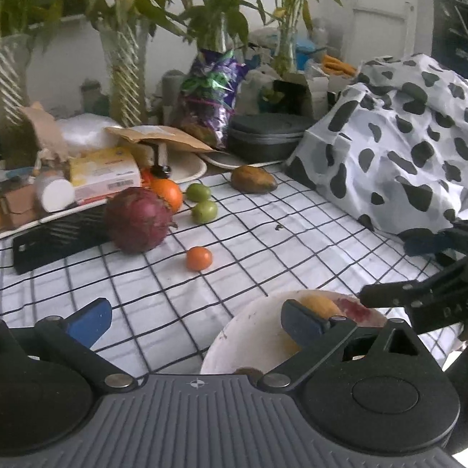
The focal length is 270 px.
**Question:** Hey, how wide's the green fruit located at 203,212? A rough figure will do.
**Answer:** 3 centimeters.

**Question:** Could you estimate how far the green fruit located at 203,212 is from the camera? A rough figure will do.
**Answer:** 35 centimeters.

